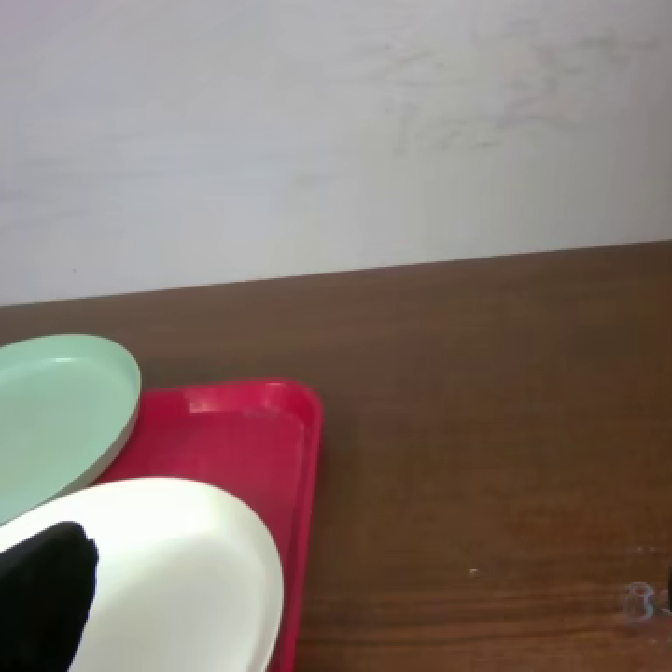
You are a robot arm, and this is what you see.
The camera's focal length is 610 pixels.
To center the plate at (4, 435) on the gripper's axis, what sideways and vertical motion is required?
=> 26.2 centimetres to the left, 16.6 centimetres down
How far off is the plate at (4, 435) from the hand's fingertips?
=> 41.5 centimetres
